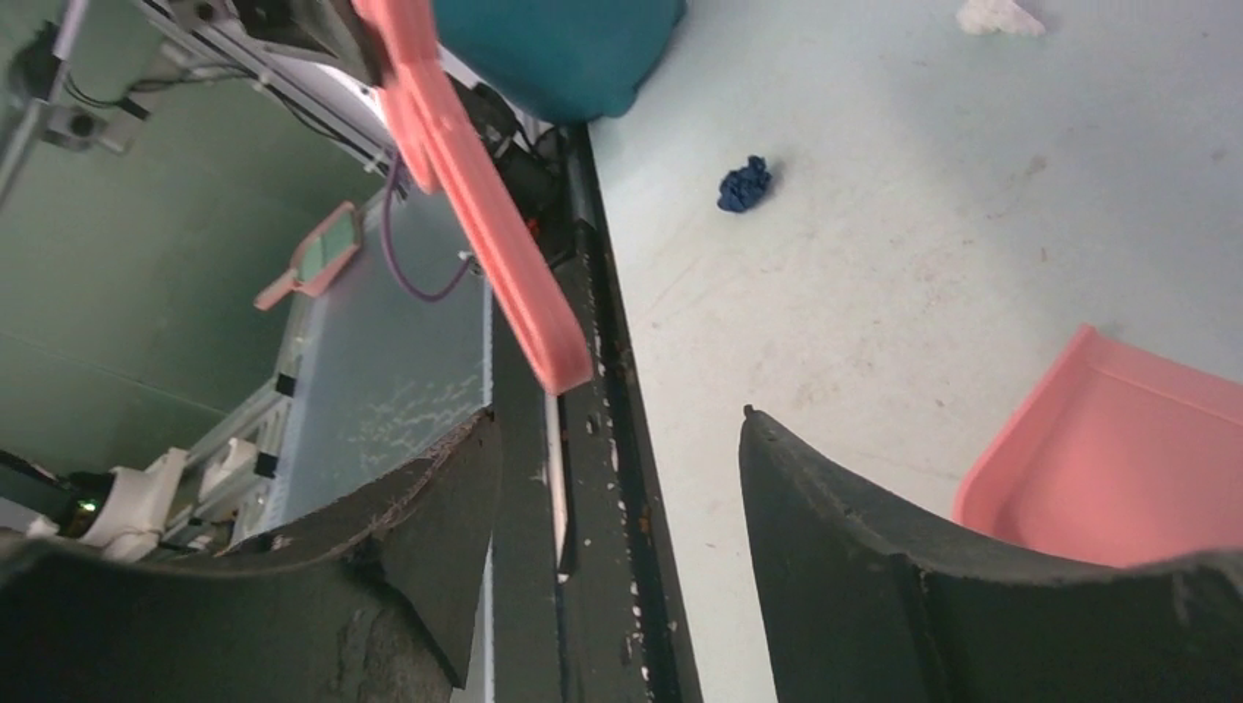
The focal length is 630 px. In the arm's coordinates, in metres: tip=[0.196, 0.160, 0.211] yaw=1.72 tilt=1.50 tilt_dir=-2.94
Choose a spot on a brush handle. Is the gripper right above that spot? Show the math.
Brush handle: at (469, 161)
Spot straight below the gripper: (895, 589)
Offset right in the picture ≈ -0.002 m
Offset up in the picture ≈ 0.045 m
Picture right, in the arm's axes = (cos(yaw), sin(yaw)) = (cos(1.72), sin(1.72)) = (-0.149, 0.989)
Picture up, in the arm's axes = (-sin(yaw), cos(yaw)) = (-0.989, -0.149)
Move = offset right * picture right + offset up * picture up = -0.002 * (-0.149, 0.989) + 0.045 * (-0.989, -0.149) = (-0.044, -0.009) m
New position = tip + move = (0.196, 0.160) + (-0.044, -0.009) = (0.152, 0.151) m
Length of the move = sqrt((-0.044)^2 + (-0.009)^2) = 0.045 m
Lined up (within 0.02 m)? 0.045 >= 0.02, so no
